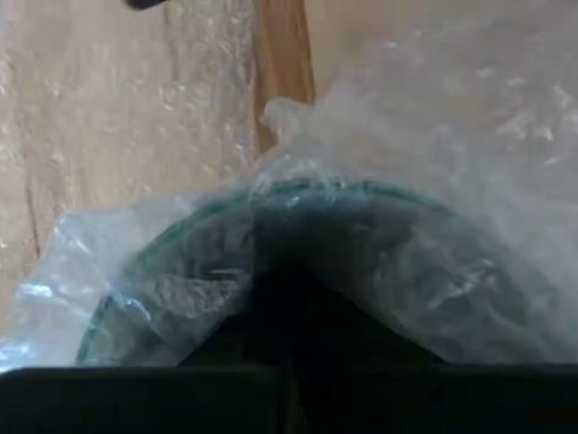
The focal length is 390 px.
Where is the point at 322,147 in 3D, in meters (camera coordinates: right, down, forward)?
(0.012, -0.026, 0.146)

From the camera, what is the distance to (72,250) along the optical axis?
147 mm

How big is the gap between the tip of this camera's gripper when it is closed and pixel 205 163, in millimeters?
63

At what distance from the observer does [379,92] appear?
0.489 ft

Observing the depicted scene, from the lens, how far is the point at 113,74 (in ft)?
0.474

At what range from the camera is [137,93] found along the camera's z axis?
145 mm

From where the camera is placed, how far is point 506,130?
15.0 centimetres

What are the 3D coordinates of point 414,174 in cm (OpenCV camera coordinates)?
(4.5, -1.5, 14.6)

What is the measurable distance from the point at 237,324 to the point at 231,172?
0.283 feet

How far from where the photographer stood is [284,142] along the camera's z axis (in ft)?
0.480

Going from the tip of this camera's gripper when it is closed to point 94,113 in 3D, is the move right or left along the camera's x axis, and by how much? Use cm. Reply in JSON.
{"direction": "left", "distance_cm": 7.6}

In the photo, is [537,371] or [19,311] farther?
[19,311]

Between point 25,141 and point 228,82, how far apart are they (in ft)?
0.275

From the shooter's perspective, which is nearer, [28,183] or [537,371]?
[537,371]

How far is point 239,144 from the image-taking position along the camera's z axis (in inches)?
5.73

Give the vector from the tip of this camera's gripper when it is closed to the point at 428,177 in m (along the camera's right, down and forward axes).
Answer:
(0.049, -0.033, 0.036)

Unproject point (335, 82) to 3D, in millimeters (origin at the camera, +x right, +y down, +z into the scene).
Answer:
(17, -50, 147)

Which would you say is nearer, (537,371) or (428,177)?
(537,371)

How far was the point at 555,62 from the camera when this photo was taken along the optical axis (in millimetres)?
146

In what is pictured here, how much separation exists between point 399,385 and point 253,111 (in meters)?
0.119

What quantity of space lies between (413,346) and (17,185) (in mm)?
156

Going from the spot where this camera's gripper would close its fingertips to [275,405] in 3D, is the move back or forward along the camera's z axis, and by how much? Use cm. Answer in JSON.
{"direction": "back", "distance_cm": 7.5}

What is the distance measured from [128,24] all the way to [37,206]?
79 millimetres

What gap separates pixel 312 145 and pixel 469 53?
66 millimetres

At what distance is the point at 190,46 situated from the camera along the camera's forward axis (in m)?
0.144
